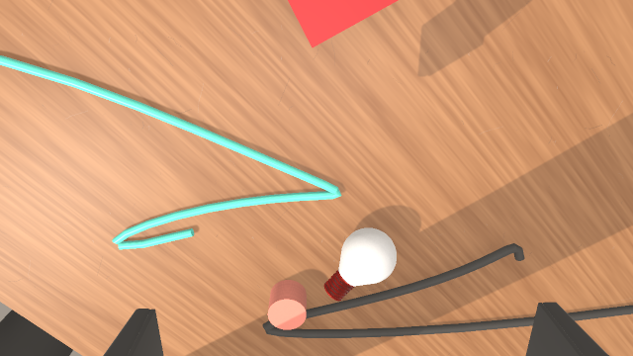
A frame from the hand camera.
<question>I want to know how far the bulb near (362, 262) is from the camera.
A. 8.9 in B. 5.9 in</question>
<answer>A</answer>
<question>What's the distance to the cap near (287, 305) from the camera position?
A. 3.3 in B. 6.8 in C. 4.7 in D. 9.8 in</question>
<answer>D</answer>
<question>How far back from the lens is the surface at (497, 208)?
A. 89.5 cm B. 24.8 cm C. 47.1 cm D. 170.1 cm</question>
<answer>B</answer>
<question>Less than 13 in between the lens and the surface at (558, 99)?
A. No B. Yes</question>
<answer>B</answer>
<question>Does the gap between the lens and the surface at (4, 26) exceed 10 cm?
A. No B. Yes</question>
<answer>B</answer>
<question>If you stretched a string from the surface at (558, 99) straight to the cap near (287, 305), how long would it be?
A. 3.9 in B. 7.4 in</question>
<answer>B</answer>
